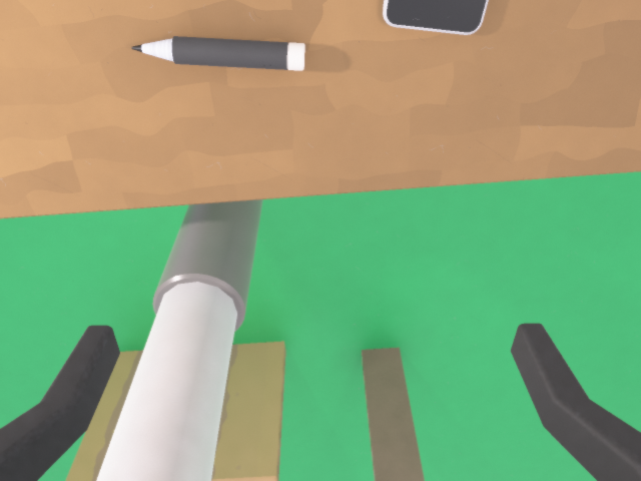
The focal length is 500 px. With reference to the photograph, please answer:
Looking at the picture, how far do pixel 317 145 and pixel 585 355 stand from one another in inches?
67.49

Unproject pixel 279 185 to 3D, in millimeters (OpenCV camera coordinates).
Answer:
(-35, -47, 435)

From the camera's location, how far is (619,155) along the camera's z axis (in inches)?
16.66

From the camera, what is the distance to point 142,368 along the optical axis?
15.52 inches

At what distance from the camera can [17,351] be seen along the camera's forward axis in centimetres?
171.6

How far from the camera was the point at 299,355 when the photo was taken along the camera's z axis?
5.731ft

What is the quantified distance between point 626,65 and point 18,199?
509mm

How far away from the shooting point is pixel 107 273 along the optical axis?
1525 millimetres

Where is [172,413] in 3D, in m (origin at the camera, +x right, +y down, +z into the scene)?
(-0.103, 0.120, 0.349)

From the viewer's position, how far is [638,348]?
5.743 ft

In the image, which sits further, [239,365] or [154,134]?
[239,365]

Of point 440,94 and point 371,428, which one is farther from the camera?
point 371,428

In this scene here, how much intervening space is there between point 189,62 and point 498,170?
264 mm

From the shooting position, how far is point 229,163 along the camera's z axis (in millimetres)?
422

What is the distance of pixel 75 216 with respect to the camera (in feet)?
4.618

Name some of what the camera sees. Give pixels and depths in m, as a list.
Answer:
- marker (227, 52): 0.352 m

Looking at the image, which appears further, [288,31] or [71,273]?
[71,273]

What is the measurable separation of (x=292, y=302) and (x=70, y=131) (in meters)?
1.238
